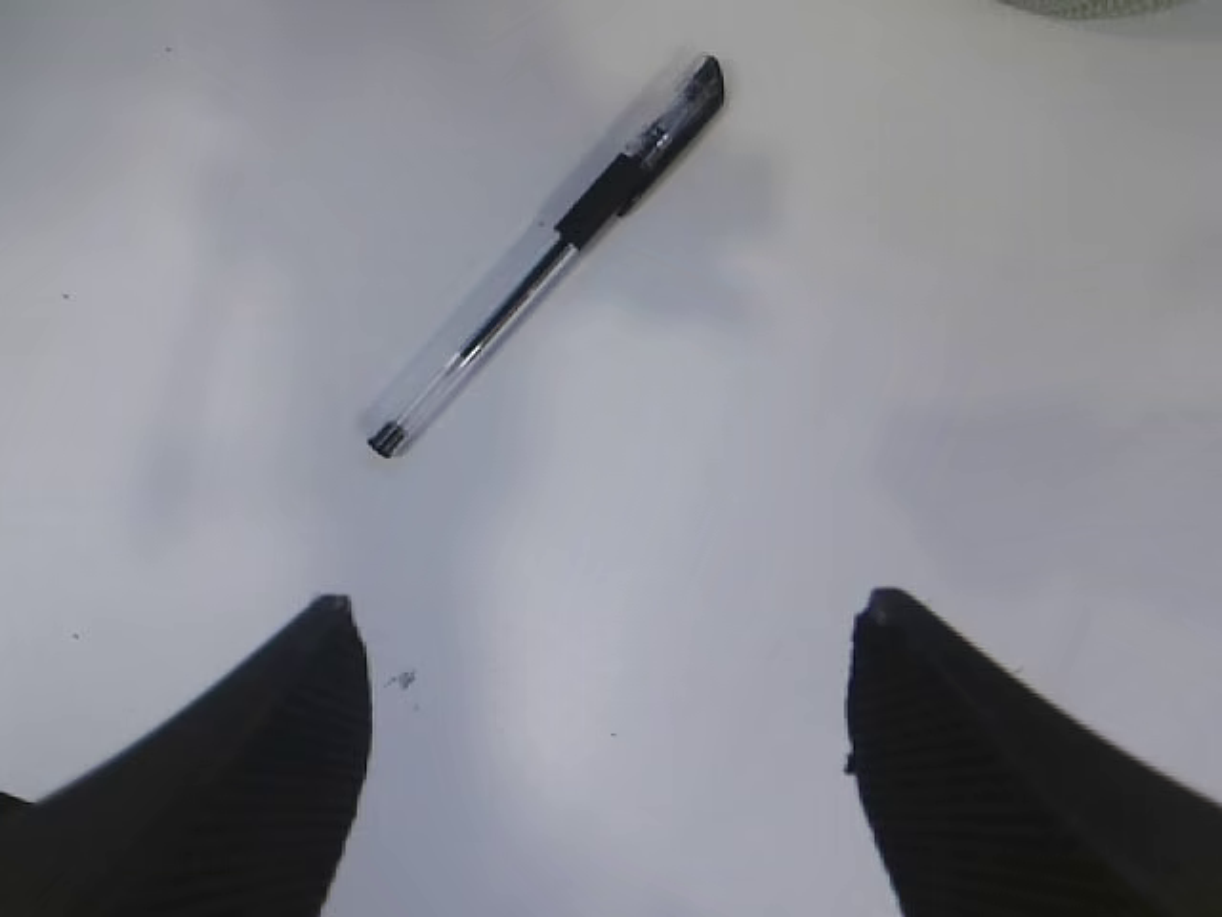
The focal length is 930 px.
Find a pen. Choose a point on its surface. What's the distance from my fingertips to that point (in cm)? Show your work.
Where the fingertips would meet: pixel (605, 619), depth ≈ 12.1 cm
Pen: pixel (548, 255), depth ≈ 27.3 cm
Ahead = object depth − fingertip depth = 27.3 − 12.1 = 15.2 cm
Right of the fingertips ≈ -1.8 cm
Down from the fingertips ≈ -7.4 cm
Distance = √(ahead² + right² + down²) = √(15.2² + (-1.8)² + (-7.4)²) = 17.0 cm
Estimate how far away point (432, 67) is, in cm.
27.1
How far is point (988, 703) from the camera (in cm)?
8.9
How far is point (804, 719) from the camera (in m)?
0.293
